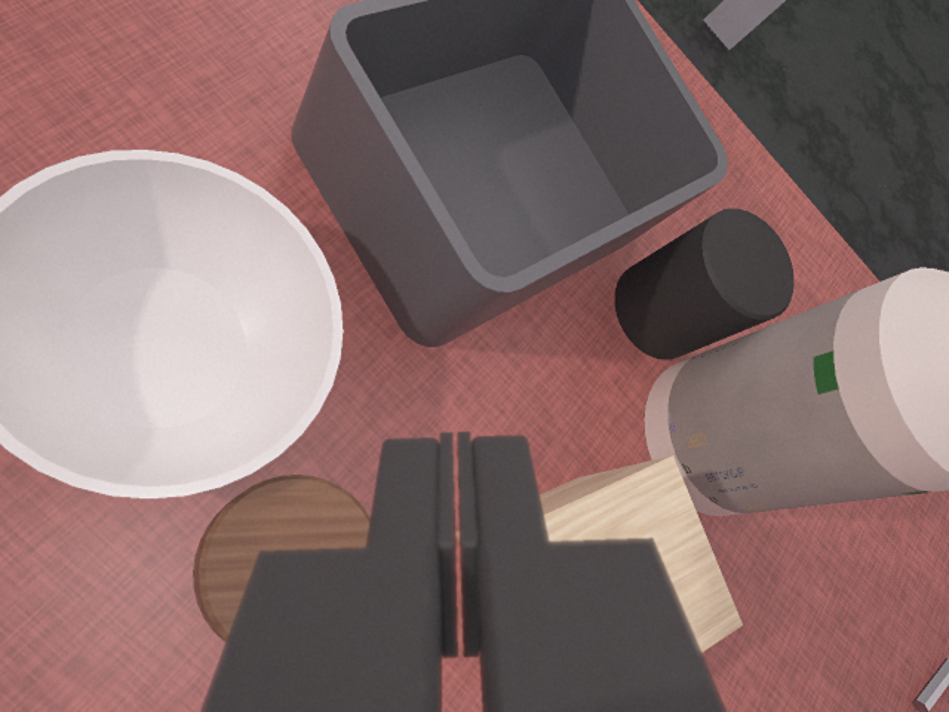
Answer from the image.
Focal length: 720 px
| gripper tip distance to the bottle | 16.4 cm. |
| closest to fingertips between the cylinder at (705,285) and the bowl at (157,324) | The bowl. |
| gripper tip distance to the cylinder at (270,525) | 11.9 cm. |
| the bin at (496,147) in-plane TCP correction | 2.0 cm to the right / 2.0 cm up. |
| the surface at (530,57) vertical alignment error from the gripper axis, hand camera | 5.5 cm up. |
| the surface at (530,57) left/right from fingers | 3.8 cm to the right. |
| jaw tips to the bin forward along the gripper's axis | 22.5 cm. |
